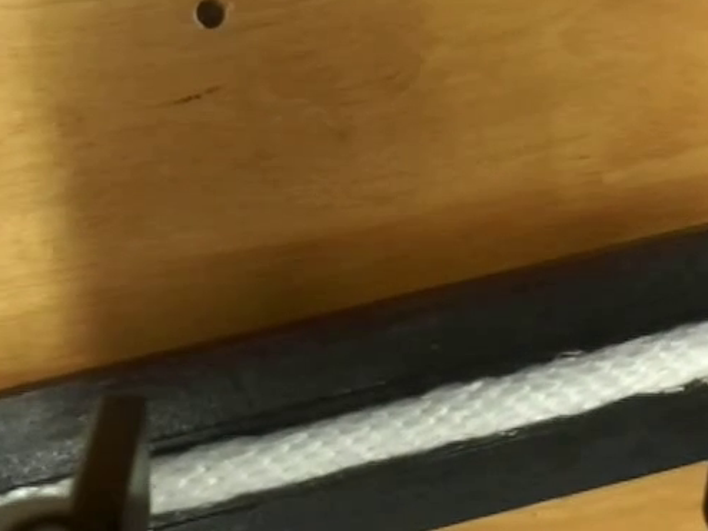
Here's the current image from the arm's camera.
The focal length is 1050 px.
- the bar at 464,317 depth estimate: 0.300 m
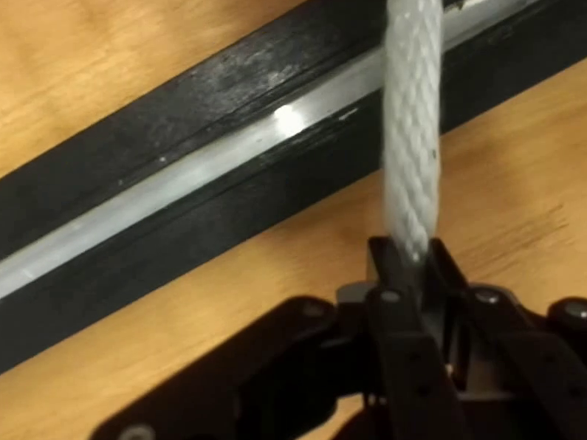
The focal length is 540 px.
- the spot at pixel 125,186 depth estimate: 0.213 m
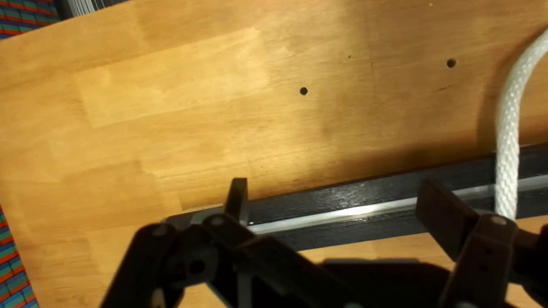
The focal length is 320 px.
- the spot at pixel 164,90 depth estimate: 0.415 m
